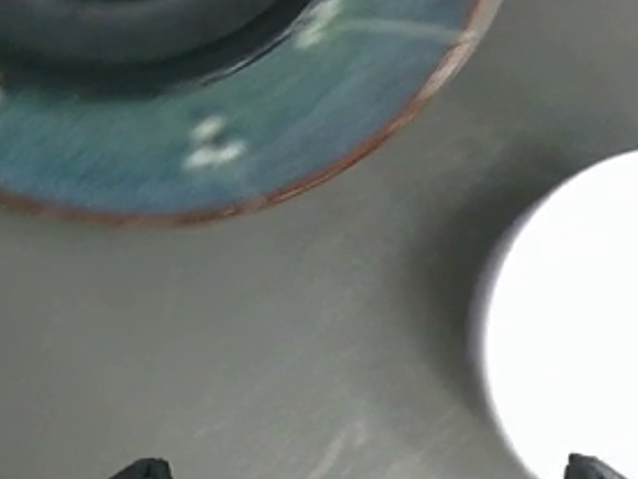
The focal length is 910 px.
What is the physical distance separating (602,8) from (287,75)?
0.383 feet

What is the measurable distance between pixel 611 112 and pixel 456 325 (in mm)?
90

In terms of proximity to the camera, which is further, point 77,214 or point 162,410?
point 162,410

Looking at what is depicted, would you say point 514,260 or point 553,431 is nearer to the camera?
point 514,260

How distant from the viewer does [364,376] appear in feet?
0.986

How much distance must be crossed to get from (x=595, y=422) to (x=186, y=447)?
138 mm

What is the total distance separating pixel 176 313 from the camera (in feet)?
0.952

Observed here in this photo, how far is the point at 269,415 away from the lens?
0.969ft

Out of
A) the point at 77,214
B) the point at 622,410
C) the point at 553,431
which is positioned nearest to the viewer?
the point at 77,214

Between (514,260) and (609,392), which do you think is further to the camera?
(609,392)

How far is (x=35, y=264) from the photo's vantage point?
0.283 metres

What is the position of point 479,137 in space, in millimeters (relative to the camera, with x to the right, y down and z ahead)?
(54, -33, 305)

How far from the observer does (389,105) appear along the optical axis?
0.263 metres

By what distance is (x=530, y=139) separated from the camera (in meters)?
0.308

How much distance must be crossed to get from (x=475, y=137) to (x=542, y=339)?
0.070 meters

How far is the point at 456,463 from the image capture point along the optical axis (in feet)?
1.005

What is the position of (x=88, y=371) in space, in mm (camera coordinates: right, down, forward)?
(-73, 42, 286)

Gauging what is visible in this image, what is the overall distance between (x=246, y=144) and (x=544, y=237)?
0.090 metres

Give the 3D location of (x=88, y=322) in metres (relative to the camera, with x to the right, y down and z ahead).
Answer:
(-0.072, 0.027, 0.285)

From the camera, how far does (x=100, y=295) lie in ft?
0.938

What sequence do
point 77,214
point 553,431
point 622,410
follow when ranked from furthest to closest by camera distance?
point 622,410 > point 553,431 > point 77,214

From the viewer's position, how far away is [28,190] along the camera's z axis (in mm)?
247

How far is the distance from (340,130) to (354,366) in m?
0.082
